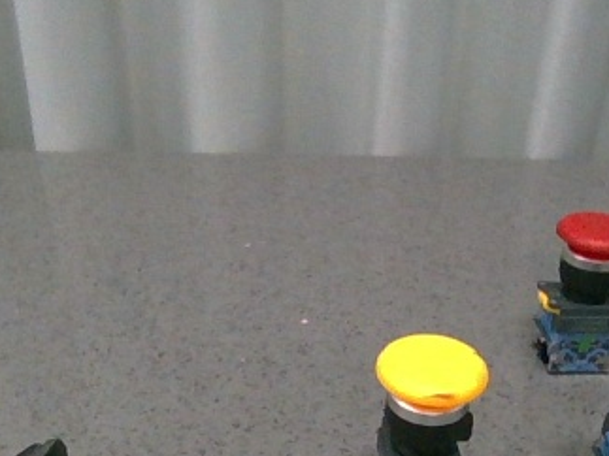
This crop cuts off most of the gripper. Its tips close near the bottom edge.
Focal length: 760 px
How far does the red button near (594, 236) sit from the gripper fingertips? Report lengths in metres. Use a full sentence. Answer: Right now, the red button near (594, 236) is 0.283 metres from the gripper tips.
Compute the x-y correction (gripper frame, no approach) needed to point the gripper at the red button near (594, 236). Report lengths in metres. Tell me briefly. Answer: Shift 0.128 metres right and 0.082 metres down.
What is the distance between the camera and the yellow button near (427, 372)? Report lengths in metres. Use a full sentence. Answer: The yellow button near (427, 372) lies at roughly 0.257 metres from the camera.
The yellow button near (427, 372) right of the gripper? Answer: yes
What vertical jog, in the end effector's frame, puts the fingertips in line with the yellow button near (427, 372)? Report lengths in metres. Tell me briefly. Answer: It's 0.083 metres down.
